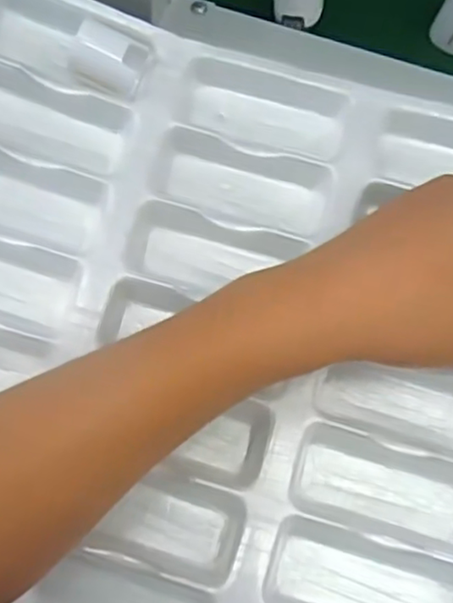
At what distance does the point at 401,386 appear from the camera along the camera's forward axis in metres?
0.330

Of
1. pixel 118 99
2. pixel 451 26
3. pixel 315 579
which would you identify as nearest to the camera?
pixel 315 579

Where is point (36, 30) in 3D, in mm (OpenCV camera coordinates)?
(-104, -147, 348)

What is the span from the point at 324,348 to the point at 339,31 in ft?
3.078

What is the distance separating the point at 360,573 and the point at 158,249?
0.188 meters

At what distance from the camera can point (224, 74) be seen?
1.160 ft

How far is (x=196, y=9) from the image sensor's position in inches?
15.15

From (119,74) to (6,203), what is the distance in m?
0.089

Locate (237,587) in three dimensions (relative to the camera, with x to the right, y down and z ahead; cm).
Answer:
(0.4, 12.5, 27.5)

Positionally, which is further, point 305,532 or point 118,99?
point 118,99

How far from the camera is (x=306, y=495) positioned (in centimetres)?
30.6

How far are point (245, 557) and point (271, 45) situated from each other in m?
0.275

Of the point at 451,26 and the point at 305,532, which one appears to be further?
the point at 451,26

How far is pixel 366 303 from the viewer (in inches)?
10.14

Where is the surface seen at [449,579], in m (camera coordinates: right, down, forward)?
(0.101, 0.129, 0.298)

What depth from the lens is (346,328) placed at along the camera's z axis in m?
0.258

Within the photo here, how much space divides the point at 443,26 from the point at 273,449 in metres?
0.267

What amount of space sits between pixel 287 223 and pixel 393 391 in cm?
10.6

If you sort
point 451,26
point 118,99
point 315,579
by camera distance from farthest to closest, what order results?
point 451,26 → point 118,99 → point 315,579

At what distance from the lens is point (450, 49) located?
401 millimetres

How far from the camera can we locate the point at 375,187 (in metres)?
0.342

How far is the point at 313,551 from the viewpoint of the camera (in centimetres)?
30.2
